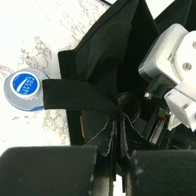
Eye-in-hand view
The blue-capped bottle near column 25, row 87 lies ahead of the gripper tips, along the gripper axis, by 4.2 cm.
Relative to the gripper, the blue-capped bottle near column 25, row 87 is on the left.
